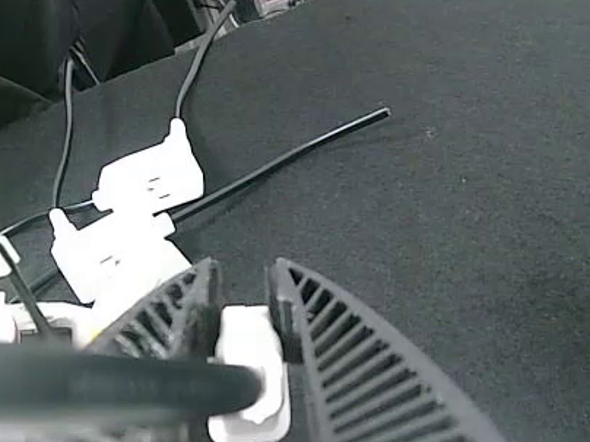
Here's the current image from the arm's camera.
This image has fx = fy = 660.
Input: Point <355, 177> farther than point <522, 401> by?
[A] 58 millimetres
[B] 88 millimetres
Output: B
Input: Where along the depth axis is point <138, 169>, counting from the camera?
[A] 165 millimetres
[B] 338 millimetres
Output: B
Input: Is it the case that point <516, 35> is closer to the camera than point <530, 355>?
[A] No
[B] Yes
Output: A
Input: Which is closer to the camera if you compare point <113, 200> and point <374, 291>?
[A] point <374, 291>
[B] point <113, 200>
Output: A
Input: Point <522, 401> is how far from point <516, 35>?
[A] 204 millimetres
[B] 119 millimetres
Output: A
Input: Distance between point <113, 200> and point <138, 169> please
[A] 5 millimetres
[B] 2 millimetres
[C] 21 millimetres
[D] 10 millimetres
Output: C
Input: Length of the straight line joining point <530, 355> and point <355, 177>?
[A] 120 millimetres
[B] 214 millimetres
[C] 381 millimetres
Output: A
